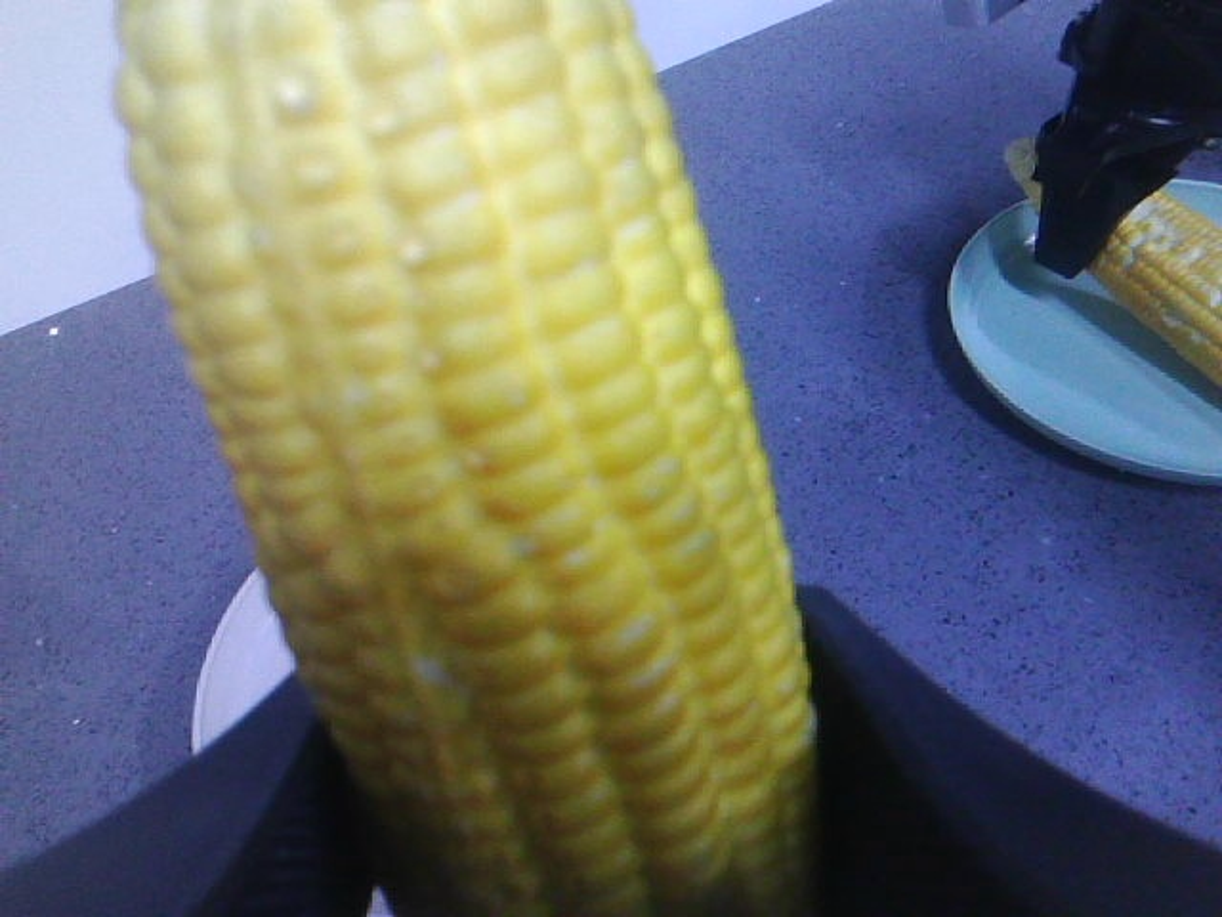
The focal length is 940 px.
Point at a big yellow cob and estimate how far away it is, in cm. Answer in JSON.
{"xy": [440, 277], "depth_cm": 6.9}
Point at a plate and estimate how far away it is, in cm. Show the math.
Position in the image: (1051, 342)
Edge pixels: (963, 253), (1201, 482)
Apparent span = sqrt((1201 - 963)^2 + (482 - 253)^2) = 330 px
Physical span ≈ 15.9 cm
Distance = focal length * physical span / apparent span = 940 * 15.9 / 330 = 45.3 cm
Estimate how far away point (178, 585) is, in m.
0.456
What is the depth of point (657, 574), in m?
0.079
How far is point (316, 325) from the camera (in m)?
0.070
